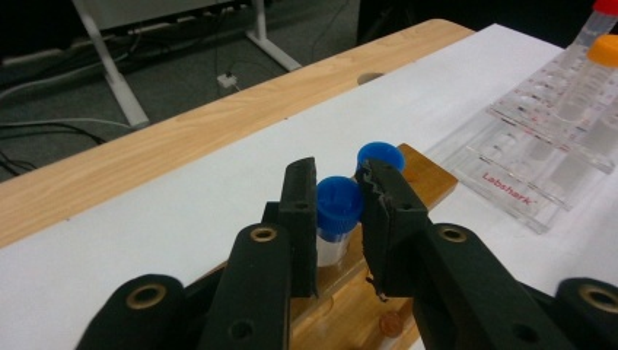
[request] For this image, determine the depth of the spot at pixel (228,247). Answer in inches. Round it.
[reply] 9
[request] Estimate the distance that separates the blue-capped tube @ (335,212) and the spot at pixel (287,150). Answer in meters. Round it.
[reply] 0.21
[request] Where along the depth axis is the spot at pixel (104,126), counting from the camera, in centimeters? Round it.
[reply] 125
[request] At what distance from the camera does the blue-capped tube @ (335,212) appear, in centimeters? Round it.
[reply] 9
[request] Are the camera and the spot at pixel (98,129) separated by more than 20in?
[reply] Yep
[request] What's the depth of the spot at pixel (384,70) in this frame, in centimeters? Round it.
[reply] 43
